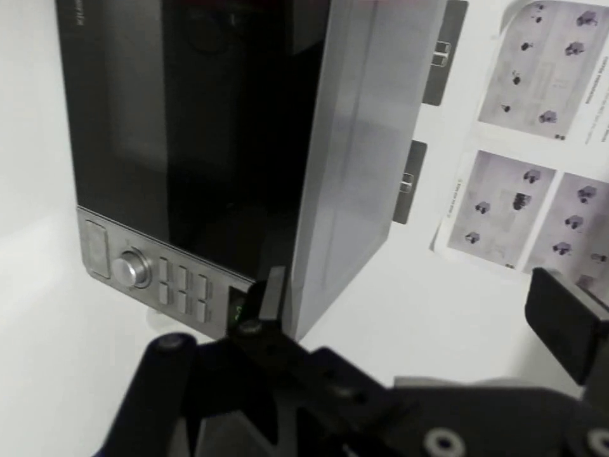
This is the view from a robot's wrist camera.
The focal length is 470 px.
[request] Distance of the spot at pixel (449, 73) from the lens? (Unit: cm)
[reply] 68.1 cm
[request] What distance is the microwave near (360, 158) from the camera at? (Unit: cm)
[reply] 41.1 cm
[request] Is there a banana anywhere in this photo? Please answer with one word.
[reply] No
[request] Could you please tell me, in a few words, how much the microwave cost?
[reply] Can't tell from the photo
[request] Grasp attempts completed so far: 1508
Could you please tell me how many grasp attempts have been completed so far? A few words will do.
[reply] 1508 grasp attempts
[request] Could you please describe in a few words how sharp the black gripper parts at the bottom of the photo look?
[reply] Somewhat blurry
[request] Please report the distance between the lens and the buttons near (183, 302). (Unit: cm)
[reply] 42.2 cm
